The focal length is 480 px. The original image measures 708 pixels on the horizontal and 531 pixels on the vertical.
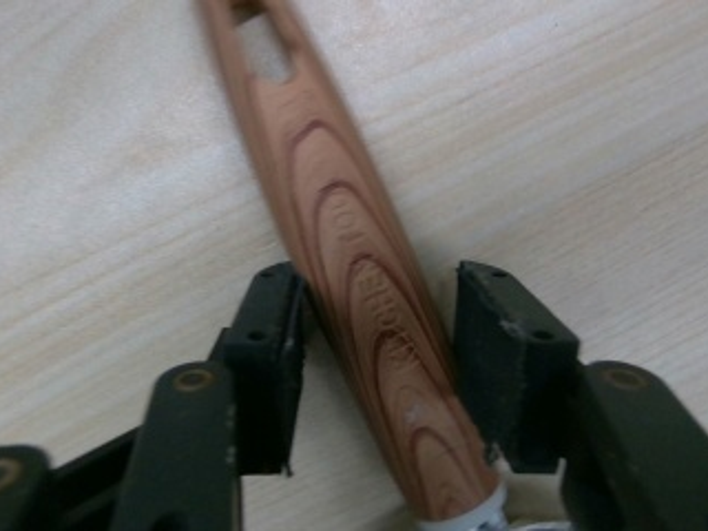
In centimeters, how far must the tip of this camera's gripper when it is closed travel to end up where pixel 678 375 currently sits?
7.2

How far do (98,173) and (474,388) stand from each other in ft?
0.29

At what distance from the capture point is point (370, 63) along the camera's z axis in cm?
10.1

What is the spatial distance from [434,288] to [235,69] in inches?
2.52

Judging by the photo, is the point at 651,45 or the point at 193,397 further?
the point at 651,45

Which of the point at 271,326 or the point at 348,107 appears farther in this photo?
the point at 348,107

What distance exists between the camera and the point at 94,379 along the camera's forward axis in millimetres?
108

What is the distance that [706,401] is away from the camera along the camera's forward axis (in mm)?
115

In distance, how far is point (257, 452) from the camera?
72 millimetres

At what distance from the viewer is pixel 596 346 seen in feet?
0.37

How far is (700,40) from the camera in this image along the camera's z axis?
104mm

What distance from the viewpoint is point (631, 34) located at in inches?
4.06

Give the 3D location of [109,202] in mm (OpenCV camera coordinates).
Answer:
(-54, -14, 103)

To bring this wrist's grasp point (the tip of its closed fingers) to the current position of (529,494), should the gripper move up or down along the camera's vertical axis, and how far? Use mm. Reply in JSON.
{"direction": "down", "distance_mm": 45}

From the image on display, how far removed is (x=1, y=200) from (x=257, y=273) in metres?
0.06

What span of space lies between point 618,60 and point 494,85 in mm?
27

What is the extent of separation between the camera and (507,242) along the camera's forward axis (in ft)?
0.35

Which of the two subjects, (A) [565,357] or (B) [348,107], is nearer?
(A) [565,357]

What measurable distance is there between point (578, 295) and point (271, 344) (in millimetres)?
76

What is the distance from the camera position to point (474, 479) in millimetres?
92

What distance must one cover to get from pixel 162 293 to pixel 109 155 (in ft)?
0.10

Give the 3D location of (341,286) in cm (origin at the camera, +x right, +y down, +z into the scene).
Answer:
(-0.3, 0.4, 10.1)

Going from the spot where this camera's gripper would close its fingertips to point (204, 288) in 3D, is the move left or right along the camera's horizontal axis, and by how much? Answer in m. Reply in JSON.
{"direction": "left", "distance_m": 0.041}

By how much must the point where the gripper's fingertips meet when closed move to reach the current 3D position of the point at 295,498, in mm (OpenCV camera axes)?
(-21, 50, 1)

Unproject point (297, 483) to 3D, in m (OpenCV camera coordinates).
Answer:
(-0.014, 0.052, 0.114)
